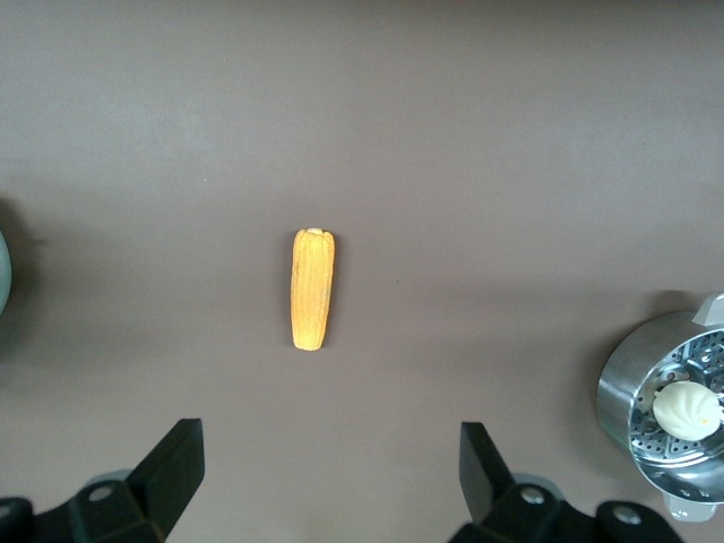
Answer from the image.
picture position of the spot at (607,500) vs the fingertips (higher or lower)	lower
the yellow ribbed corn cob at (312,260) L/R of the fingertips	left
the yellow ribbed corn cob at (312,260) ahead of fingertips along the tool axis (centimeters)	37.1
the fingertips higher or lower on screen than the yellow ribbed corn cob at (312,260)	lower
